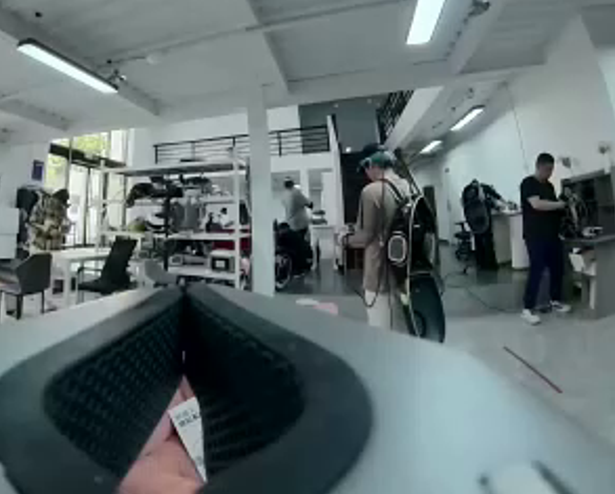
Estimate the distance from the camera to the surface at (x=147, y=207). about 3.60 m
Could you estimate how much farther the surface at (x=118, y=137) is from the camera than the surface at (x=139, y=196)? about 0.52 m
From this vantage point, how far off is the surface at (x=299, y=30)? about 2.48 m
